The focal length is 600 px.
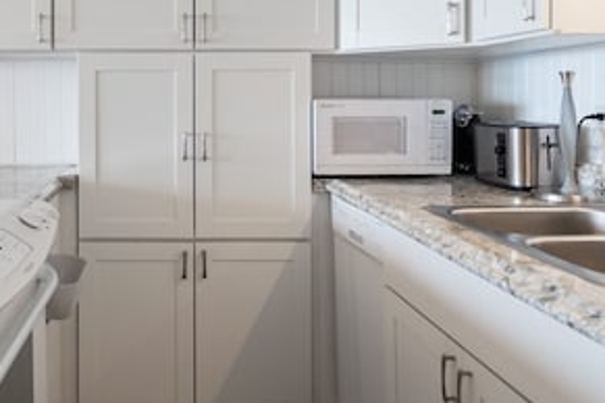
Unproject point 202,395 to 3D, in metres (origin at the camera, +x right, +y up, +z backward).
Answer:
(-0.37, -0.68, -2.21)

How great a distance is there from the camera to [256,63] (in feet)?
6.89

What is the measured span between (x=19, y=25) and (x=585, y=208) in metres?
1.80

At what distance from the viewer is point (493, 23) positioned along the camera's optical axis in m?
1.81

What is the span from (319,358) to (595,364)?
1.38 metres

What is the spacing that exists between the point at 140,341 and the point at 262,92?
3.24 feet

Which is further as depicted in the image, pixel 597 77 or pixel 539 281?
pixel 597 77

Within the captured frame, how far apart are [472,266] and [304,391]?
47.2 inches

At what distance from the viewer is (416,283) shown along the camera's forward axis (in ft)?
5.27

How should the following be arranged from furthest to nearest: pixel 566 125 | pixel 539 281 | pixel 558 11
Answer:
1. pixel 566 125
2. pixel 558 11
3. pixel 539 281

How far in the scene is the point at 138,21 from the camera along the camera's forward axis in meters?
1.97

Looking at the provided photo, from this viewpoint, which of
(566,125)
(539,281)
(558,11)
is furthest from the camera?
(566,125)

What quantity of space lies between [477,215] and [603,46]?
67 centimetres

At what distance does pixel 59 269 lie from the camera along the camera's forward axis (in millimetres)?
1718

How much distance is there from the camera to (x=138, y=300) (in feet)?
6.95

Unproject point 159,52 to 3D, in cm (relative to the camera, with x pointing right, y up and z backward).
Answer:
(-50, 52, -201)

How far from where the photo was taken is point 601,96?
78.4 inches

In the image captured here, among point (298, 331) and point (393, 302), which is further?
point (298, 331)

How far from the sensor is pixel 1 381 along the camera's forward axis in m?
0.99

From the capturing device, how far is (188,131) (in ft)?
6.80

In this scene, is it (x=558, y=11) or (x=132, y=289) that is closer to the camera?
(x=558, y=11)

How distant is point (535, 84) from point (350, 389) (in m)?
1.24

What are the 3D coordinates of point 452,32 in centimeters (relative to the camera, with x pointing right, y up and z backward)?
(45, 53, -195)
